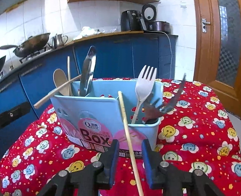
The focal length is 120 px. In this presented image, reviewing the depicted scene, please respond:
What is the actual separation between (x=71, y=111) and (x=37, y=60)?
1.954ft

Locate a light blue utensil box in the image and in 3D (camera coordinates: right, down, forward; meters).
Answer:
[103,110], at (-0.022, 0.016, 0.140)

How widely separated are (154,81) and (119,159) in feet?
0.449

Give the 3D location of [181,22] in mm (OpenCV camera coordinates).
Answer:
(712, -966, 1057)

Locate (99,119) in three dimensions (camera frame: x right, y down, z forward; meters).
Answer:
(-0.027, 0.027, 0.149)

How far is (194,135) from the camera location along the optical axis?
18.0cm

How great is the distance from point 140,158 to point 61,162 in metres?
0.146

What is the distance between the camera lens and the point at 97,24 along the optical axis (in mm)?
1110

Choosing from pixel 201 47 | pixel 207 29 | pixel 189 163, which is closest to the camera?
pixel 189 163

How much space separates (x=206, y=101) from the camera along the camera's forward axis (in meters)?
0.268

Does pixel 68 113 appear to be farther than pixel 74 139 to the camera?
No

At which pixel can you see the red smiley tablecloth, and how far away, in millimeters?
(194, 137), 178 millimeters

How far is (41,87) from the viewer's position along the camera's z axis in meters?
0.588

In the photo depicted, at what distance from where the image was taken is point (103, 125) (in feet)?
0.503

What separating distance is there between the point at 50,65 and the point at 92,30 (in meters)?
0.395

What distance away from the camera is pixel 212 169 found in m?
0.110

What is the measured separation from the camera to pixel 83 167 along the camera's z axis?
0.520 feet

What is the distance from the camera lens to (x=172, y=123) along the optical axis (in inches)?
8.59

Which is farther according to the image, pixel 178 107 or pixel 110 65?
pixel 110 65

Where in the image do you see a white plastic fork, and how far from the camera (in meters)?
(145,82), 0.169 meters

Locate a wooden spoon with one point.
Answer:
[60, 82]
